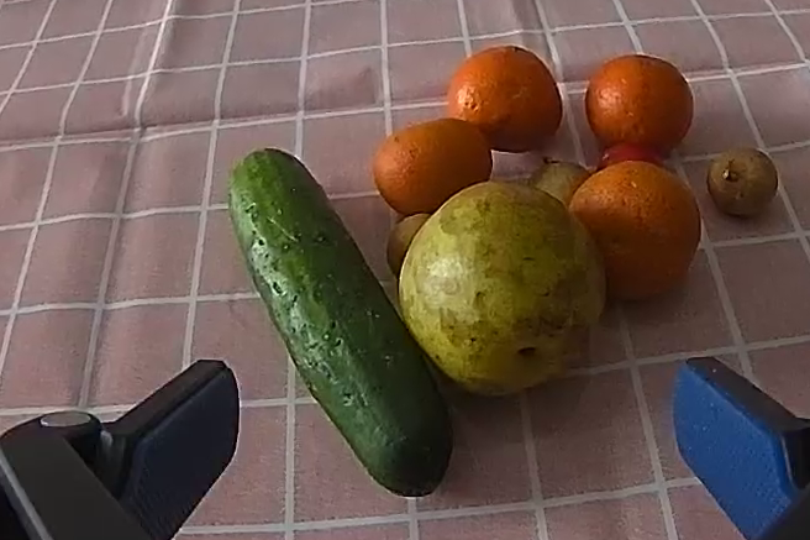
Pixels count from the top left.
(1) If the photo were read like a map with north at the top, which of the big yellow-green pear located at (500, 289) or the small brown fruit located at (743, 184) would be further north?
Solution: the small brown fruit
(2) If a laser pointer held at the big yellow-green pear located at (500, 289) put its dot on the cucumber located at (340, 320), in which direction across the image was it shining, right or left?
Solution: left
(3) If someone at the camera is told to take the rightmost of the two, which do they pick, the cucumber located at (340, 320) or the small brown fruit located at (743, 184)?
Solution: the small brown fruit
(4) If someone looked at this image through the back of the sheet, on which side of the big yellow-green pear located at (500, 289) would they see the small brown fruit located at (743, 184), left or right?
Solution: left
